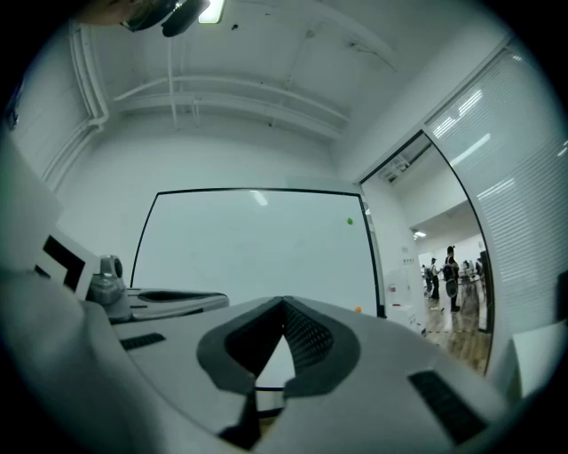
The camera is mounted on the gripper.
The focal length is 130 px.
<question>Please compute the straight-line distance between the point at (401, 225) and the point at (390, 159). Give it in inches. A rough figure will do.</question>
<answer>74 in</answer>
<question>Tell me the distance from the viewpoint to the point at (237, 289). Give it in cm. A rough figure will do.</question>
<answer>46 cm</answer>
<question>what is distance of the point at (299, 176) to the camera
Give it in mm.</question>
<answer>1415 mm</answer>
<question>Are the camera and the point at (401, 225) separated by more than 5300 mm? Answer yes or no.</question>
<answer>no</answer>
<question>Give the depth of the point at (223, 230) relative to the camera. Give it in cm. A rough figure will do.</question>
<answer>55 cm</answer>
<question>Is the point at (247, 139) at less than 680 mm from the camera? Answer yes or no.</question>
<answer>no</answer>
